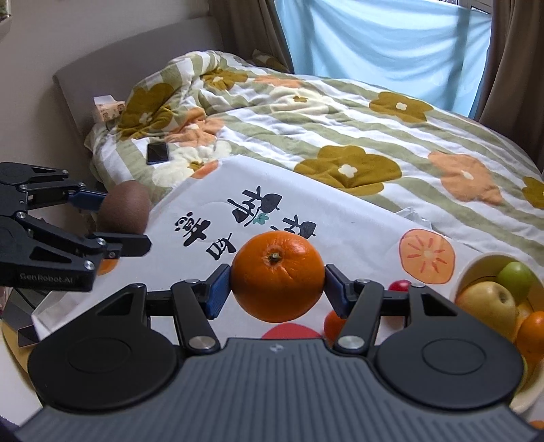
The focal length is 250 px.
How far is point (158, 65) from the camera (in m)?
1.082
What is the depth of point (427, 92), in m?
1.166
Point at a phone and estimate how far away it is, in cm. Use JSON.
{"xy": [158, 153], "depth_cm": 80.6}
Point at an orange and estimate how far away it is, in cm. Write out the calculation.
Position in the image: (278, 276)
Opposite edges: (231, 276), (324, 276)
Size in the image = 324 − 231 = 93 px
True size ≈ 4.9 cm
Distance = focal length × true size / size in the image = 250 × 4.9 / 93 = 13.2 cm
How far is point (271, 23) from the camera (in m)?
1.282
